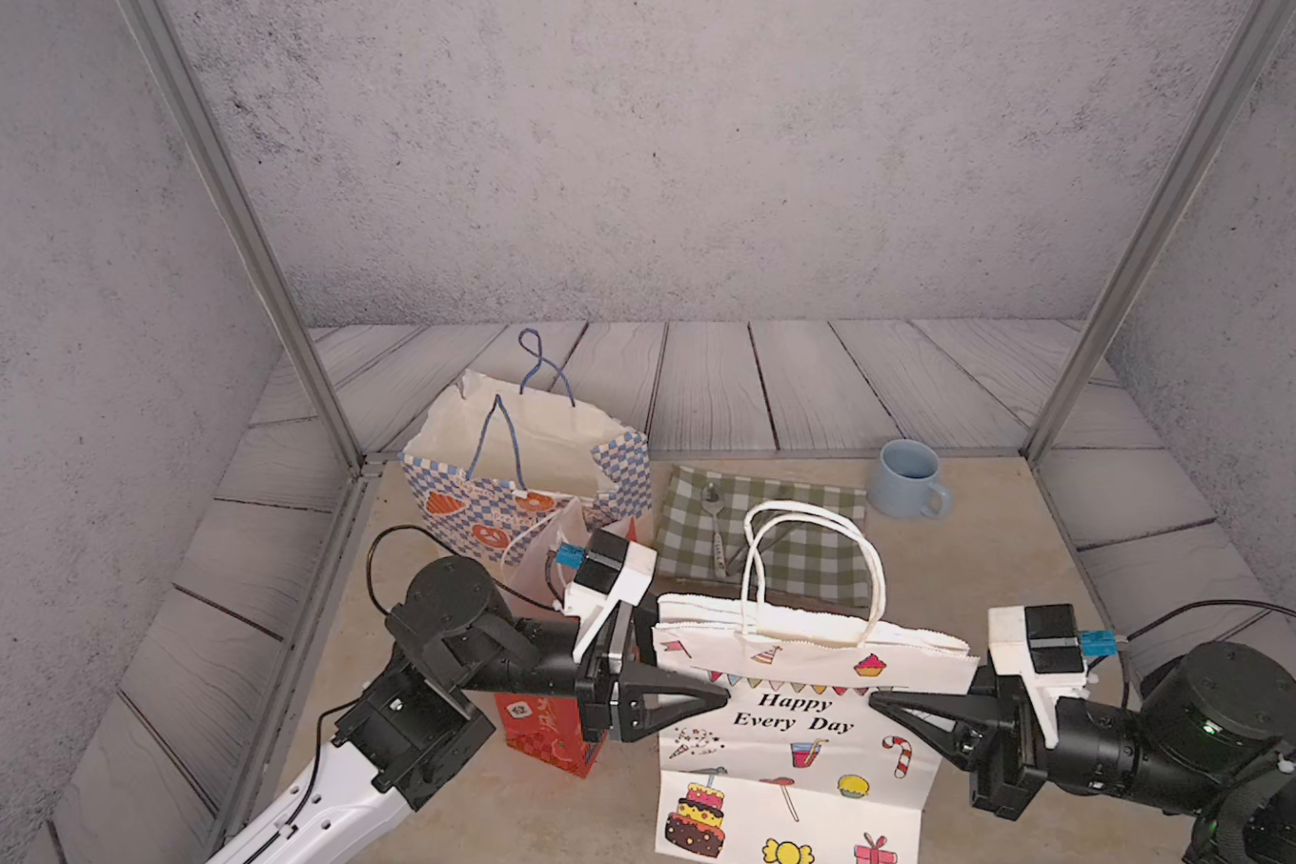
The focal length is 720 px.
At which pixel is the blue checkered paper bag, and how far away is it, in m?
(484, 457), 0.851 m
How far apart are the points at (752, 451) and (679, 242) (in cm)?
40.8
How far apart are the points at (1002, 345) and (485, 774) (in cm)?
97.2
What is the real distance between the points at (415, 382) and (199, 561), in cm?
43.9
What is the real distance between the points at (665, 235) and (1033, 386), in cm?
65.6
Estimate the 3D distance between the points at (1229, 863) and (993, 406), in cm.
91.4
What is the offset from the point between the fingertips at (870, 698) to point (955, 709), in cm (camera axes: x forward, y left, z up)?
-3.8, -4.3, 0.3
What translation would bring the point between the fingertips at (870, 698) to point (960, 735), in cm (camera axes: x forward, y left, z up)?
-2.0, -5.4, -2.0
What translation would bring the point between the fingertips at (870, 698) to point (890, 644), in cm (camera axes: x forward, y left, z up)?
-4.4, 0.1, 4.6
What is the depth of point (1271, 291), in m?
0.79
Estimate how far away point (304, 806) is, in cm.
45.4
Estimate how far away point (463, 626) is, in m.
0.45
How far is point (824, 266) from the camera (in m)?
1.02
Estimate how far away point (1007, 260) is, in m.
1.01
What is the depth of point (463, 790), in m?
0.87
